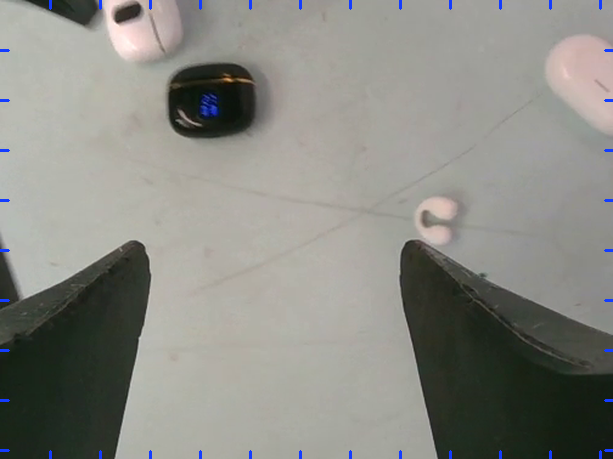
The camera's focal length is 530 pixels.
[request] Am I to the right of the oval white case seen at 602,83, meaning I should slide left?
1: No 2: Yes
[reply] 1
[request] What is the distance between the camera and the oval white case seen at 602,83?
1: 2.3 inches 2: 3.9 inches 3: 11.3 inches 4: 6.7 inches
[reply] 3
